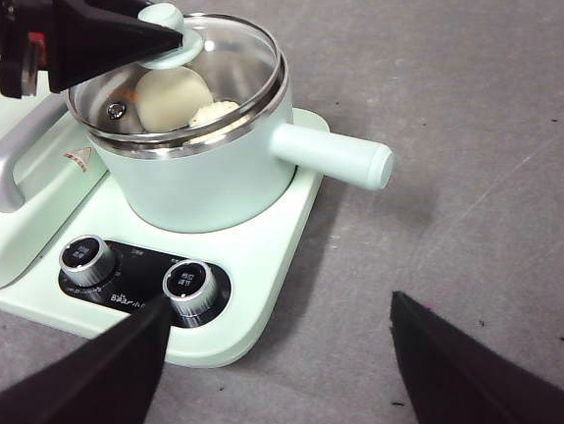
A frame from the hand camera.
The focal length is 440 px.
Does the surface at [214, 334] lie farther from the camera than the surface at [102, 226]? Write 1 for yes and 0 for no. 0
Locate the grey worktop with one point. [467, 214]
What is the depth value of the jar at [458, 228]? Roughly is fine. I can't spot any jar.
